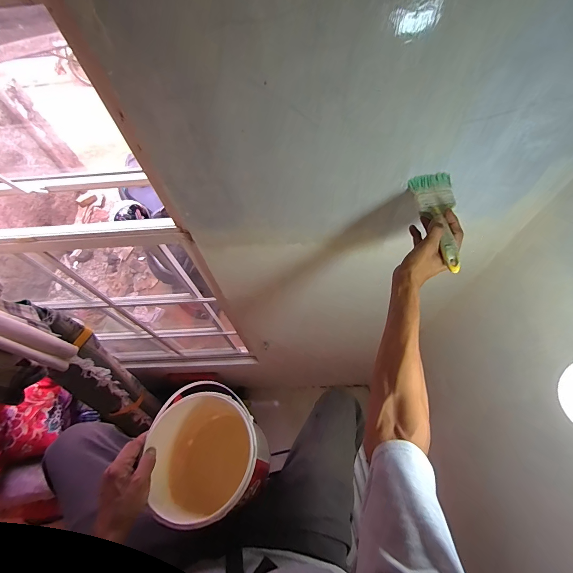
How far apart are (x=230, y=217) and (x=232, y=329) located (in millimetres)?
792

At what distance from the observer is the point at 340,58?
14.73 inches

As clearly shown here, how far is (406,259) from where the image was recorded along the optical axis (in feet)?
1.646

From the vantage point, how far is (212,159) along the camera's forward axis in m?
0.501

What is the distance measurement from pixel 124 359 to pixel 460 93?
6.266ft

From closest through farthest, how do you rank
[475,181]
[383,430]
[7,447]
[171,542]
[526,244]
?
[383,430] → [171,542] → [475,181] → [526,244] → [7,447]

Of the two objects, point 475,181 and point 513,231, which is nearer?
point 475,181

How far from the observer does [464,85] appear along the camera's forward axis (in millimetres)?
405

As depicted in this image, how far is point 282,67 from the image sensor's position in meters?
0.383

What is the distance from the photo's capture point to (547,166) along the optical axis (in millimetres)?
531

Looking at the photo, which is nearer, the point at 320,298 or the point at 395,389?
the point at 395,389

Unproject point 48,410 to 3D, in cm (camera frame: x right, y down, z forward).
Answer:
(-133.6, 69.4, 167.0)

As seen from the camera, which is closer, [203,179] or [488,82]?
[488,82]

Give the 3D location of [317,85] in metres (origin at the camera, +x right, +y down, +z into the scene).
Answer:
(0.041, -0.270, 0.401)

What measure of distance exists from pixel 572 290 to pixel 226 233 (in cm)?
70.2

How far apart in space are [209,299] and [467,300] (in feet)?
2.657

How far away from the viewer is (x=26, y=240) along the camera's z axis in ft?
2.332

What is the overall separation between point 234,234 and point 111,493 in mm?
504

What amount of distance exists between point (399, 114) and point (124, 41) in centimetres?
37.2

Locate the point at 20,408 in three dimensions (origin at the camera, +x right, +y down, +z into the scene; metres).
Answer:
(-1.420, 0.652, 1.593)

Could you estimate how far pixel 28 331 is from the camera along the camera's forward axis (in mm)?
679

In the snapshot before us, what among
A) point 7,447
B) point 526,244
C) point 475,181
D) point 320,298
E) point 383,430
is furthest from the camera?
point 7,447

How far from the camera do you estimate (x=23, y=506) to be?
5.495 feet
